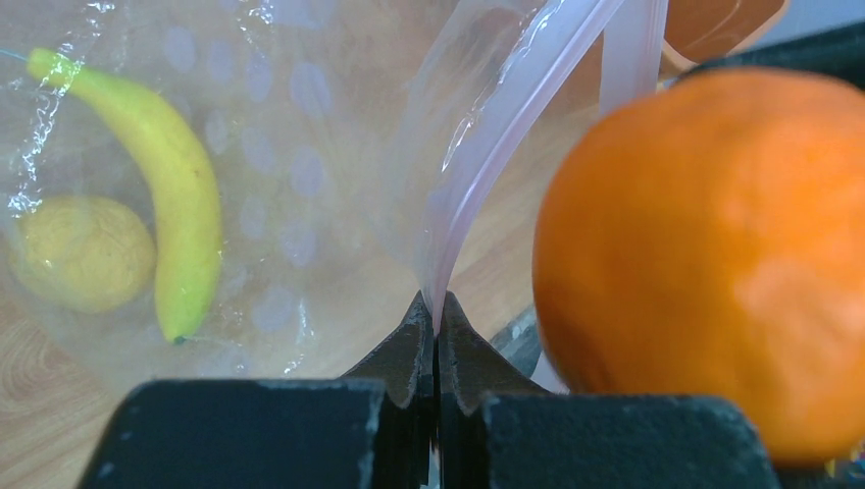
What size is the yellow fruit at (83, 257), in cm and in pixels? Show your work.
Physical span ≈ 6.9 cm
Opposite edges: (73, 309), (96, 196)
Apparent span = √((96 - 73)² + (309 - 196)²) = 115 px
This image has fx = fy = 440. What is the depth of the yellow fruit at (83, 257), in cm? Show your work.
Distance = focal length × physical span / apparent span = 440 × 6.9 / 115 = 26.4 cm
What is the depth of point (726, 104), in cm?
6.4
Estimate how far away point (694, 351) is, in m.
0.061
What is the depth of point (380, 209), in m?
0.362
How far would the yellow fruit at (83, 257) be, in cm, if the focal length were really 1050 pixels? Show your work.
Distance = focal length × physical span / apparent span = 1050 × 6.9 / 115 = 63.0 cm
